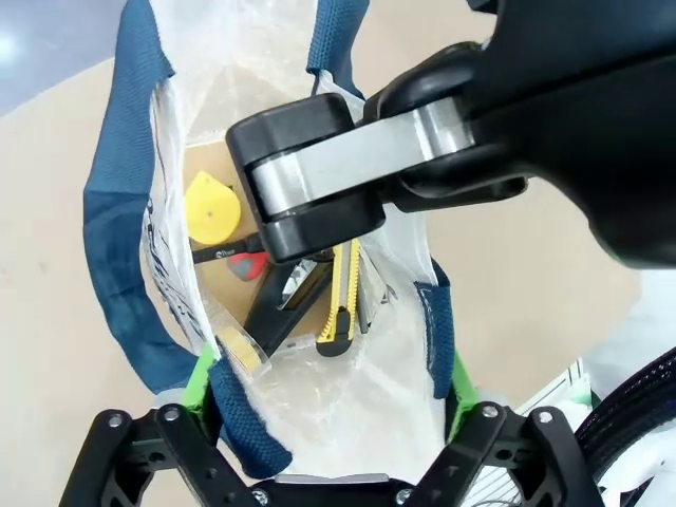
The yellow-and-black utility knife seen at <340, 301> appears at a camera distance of 39 centimeters.
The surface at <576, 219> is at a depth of 48 centimeters.
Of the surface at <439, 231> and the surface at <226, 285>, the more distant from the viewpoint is the surface at <439, 231>.
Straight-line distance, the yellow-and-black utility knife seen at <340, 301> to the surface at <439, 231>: 14 centimeters.
